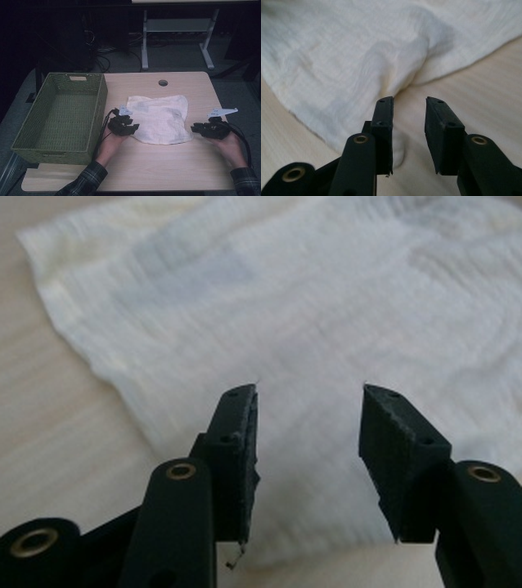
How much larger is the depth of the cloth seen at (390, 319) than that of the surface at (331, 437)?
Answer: 3.4 centimetres
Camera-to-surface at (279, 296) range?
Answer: 19.4 centimetres
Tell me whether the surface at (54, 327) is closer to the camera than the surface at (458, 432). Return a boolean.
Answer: False
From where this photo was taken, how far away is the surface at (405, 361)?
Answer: 17.5 centimetres
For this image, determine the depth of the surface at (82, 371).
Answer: 16.8 centimetres
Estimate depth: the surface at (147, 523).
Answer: 5.8 centimetres
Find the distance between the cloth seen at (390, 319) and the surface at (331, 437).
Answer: 7.8 centimetres
